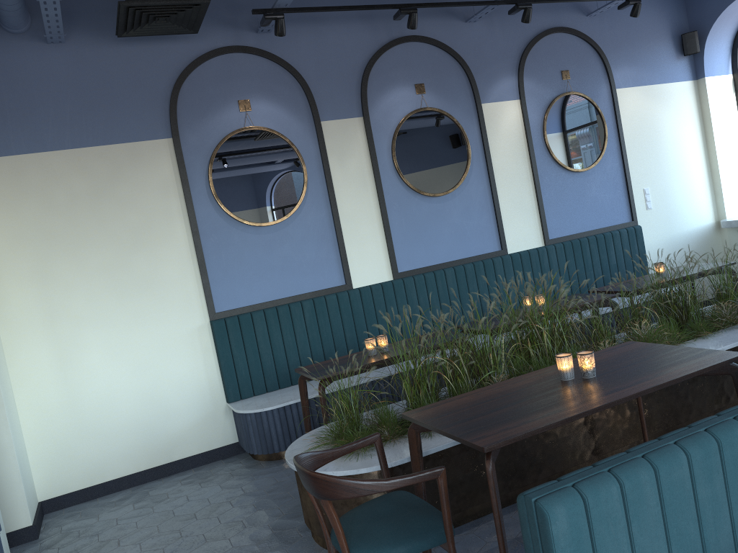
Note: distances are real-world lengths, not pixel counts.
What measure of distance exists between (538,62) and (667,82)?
1.82m

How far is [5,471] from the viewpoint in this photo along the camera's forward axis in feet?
14.0

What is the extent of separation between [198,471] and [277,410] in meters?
0.85

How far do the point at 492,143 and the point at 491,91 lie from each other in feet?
1.71

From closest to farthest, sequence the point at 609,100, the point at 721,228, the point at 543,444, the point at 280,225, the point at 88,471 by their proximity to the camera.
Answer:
the point at 543,444
the point at 88,471
the point at 280,225
the point at 609,100
the point at 721,228

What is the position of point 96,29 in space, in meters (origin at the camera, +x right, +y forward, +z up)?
(-2.13, 5.00, 1.93)

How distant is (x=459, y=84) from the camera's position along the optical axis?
6.29 meters

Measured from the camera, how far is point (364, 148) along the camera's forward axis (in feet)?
19.3

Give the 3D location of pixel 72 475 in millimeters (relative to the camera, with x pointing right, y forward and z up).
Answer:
(-2267, 4886, -1524)

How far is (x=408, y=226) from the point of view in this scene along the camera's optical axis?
6.04 meters

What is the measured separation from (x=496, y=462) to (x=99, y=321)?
10.6 ft

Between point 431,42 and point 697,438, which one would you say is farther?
point 431,42

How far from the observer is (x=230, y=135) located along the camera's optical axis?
537 cm

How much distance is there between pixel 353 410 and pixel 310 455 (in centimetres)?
94

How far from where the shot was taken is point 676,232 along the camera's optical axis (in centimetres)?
741

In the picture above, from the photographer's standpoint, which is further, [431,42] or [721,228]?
[721,228]

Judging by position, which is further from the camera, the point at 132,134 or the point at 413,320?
the point at 413,320

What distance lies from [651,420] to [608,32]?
4.85m

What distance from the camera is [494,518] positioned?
238 centimetres

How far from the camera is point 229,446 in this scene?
5.33 metres

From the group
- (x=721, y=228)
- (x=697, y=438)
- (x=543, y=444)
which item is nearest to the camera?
(x=697, y=438)

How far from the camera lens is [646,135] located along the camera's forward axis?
285 inches

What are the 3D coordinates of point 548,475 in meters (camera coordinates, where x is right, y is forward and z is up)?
(1.01, 3.59, -1.12)
